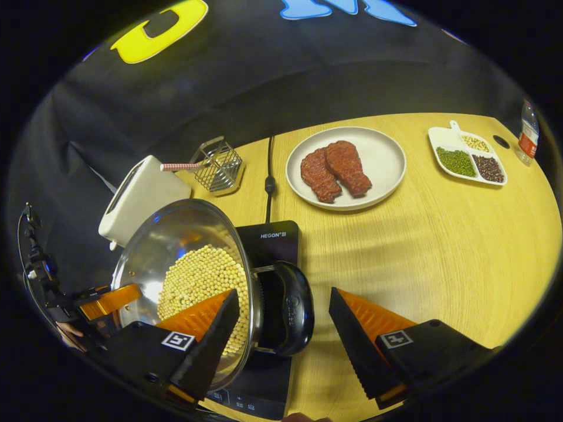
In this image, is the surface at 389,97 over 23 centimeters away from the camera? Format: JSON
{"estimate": true}
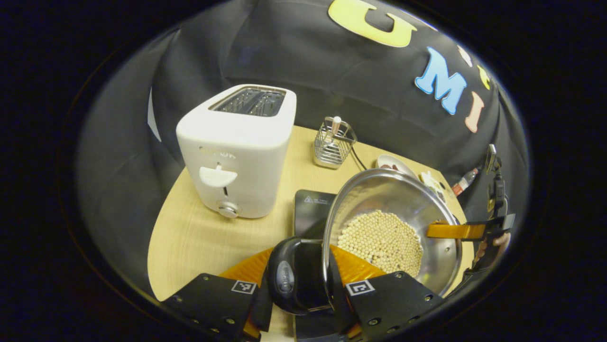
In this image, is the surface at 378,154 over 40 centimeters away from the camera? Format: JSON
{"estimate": true}
